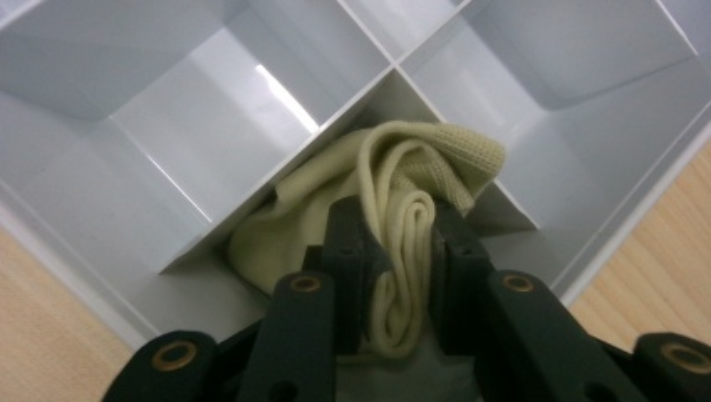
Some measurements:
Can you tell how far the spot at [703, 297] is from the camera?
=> 178 mm
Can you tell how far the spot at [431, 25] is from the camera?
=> 155 mm
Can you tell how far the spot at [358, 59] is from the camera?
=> 105 mm
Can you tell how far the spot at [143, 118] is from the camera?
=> 134 mm
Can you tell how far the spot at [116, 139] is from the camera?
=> 127 mm
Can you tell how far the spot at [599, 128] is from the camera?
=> 126 mm
